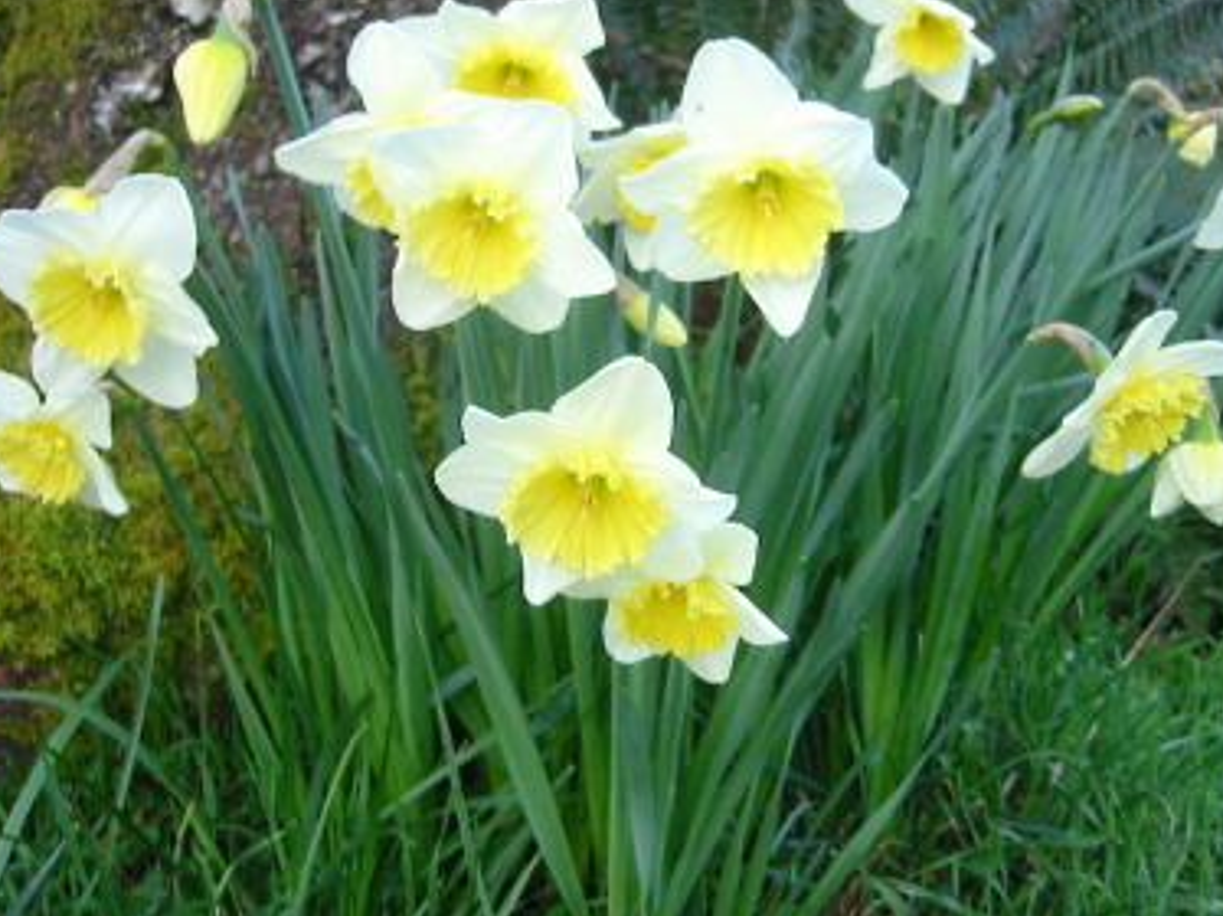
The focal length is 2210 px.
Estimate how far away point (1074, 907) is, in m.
0.91
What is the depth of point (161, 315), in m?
0.74
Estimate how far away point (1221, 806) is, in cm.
97.4
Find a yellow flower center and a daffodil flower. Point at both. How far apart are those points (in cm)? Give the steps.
Yellow flower center: at (583, 511), depth ≈ 70.5 cm
Daffodil flower: at (586, 482), depth ≈ 70.3 cm
Difference across the image ≈ 0.9 cm
Depth difference = 70.5 - 70.3 = 0.2 cm
Distance = √(difference across the image² + depth difference²) = √(0.9² + 0.2²) = 0.9 cm
